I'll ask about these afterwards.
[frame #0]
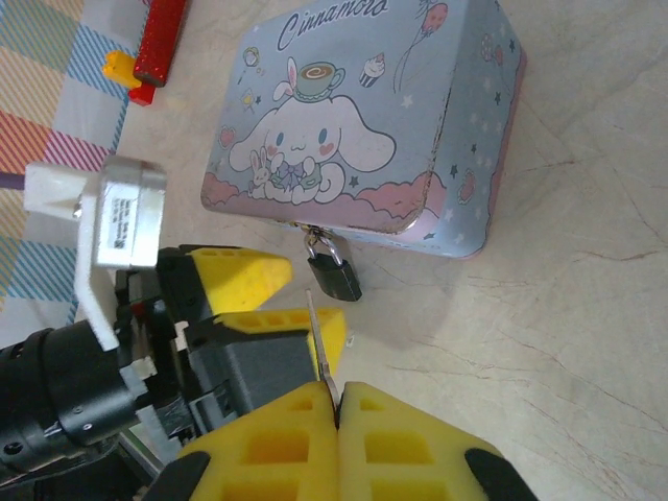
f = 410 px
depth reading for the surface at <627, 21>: 19.4 cm
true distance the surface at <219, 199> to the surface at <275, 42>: 10.3 cm
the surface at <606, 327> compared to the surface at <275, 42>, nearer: the surface at <606, 327>
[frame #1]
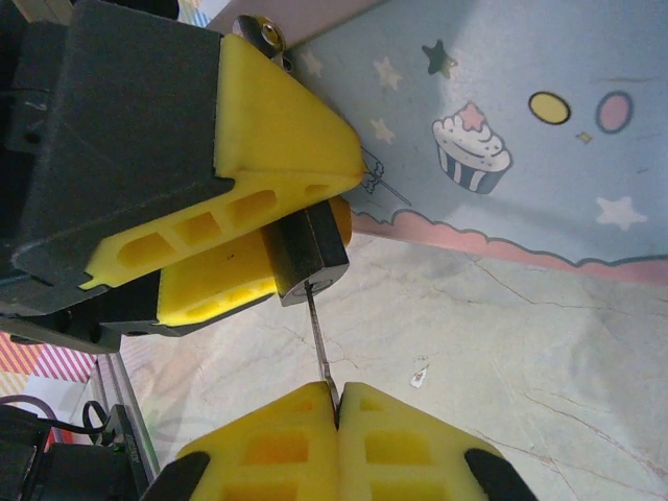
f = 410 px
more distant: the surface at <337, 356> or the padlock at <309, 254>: the surface at <337, 356>
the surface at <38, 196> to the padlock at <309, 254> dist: 5.4 cm
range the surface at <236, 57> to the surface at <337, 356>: 16.2 cm
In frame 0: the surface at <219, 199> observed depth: 26.2 cm
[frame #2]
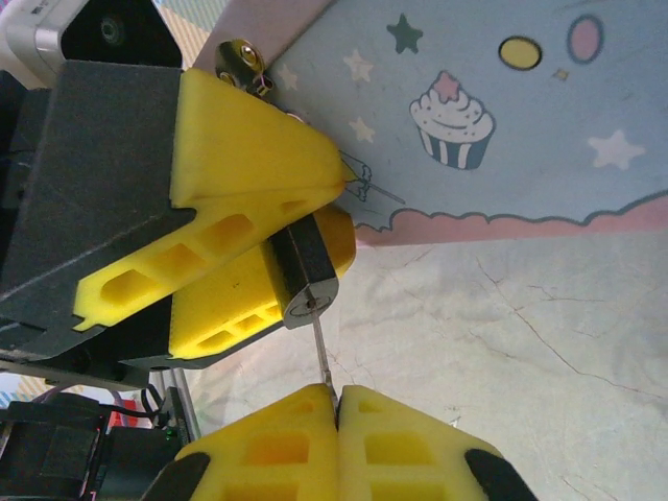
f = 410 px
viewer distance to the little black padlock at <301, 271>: 9.6 cm
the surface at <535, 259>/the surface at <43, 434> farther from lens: the surface at <43, 434>
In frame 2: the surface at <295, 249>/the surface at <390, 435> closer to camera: the surface at <390, 435>
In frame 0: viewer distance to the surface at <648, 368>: 16.4 cm
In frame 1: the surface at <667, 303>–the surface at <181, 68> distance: 13.9 cm
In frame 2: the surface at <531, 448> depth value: 13.1 cm
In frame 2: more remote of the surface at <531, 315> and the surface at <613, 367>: the surface at <531, 315>
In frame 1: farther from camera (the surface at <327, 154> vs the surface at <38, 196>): the surface at <327, 154>
